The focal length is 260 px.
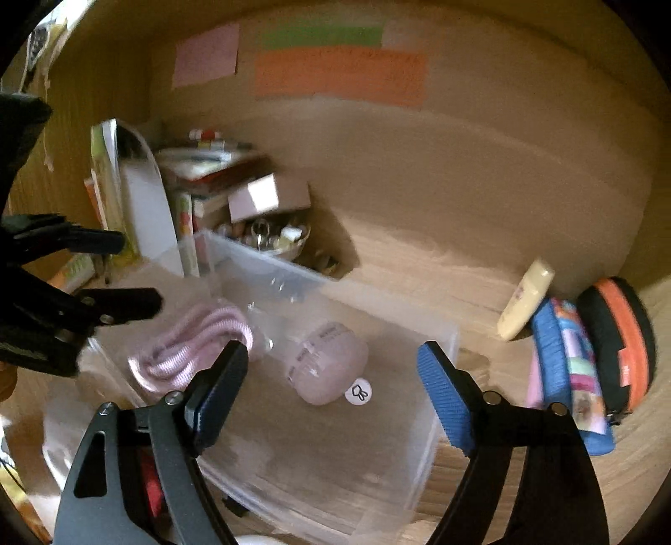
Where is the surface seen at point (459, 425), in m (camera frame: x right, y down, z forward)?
(0.041, 0.048, 0.067)

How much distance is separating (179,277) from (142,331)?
0.066m

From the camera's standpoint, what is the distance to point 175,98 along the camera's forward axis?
0.950 feet

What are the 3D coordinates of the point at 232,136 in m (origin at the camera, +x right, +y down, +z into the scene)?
(-0.138, -0.197, 0.302)

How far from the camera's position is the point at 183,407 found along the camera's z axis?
2.54 inches

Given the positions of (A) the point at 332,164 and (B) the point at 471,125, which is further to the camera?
(A) the point at 332,164

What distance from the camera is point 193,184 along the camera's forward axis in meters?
0.231

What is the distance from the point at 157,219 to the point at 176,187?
0.178ft

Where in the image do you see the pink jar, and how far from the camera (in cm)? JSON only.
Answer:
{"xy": [327, 362], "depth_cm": 16.1}

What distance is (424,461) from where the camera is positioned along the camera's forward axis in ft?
0.321

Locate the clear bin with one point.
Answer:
(435,335)

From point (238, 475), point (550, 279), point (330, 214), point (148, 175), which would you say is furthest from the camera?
point (330, 214)

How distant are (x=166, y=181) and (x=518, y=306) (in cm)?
41.2

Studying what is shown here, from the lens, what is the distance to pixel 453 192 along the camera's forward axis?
0.243 metres

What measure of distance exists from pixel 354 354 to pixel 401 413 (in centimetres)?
7.5

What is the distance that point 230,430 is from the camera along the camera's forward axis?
0.541ft

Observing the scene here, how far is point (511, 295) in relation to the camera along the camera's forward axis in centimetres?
27.1

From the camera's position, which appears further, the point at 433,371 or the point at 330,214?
the point at 330,214

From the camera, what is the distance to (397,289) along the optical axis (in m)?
0.324
